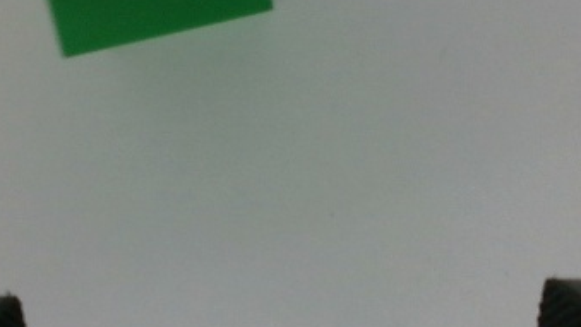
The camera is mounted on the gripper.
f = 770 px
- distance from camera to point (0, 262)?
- The depth is 22.7 centimeters.
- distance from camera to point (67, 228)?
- The depth is 22.7 centimeters.
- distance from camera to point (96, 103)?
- The depth is 22.3 centimeters.
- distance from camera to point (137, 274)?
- The depth is 23.2 centimeters.
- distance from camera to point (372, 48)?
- The depth is 22.7 centimeters.
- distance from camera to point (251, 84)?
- The depth is 22.6 centimeters.
